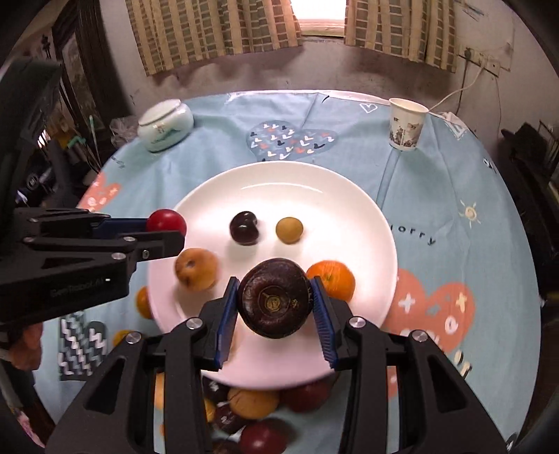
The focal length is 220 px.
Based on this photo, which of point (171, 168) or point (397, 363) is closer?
point (397, 363)

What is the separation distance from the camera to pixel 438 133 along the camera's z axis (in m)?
0.33

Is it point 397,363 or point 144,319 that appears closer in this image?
point 397,363

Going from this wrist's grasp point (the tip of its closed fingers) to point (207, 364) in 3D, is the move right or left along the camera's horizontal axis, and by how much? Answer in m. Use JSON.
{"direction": "left", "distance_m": 0.026}

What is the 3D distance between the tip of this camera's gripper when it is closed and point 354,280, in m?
0.07

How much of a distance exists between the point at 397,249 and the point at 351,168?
14.3 cm

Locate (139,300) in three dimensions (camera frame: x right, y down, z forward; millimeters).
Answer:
(-146, 77, 186)

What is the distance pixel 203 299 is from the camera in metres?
0.20

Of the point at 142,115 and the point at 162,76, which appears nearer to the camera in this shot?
the point at 162,76

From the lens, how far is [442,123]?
1.135 ft

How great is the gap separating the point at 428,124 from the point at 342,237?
0.38 meters

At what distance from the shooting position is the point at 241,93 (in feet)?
1.73

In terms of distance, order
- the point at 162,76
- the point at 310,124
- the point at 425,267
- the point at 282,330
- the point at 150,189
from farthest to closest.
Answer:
the point at 162,76 → the point at 310,124 → the point at 150,189 → the point at 425,267 → the point at 282,330

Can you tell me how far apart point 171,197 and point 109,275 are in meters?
0.27

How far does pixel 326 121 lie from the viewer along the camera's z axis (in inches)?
14.88

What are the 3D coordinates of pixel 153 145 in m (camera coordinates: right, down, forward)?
(-0.268, -0.181, 0.388)

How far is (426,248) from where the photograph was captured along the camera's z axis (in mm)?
205

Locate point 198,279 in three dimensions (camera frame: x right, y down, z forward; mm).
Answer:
(-73, 49, 189)

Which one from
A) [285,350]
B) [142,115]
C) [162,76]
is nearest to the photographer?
[285,350]

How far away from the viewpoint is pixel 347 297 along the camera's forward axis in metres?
0.16

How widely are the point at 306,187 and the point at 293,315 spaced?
0.19 m

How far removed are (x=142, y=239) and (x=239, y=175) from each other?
18.0 centimetres

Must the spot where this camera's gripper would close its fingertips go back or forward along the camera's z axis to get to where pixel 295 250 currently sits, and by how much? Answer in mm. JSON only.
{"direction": "forward", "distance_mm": 97}

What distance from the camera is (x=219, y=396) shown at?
0.455 feet

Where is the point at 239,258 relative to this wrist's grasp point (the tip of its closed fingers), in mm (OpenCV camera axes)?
(-41, -4, 99)

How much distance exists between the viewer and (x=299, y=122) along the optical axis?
1.261 feet

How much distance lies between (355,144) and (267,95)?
12.02 inches
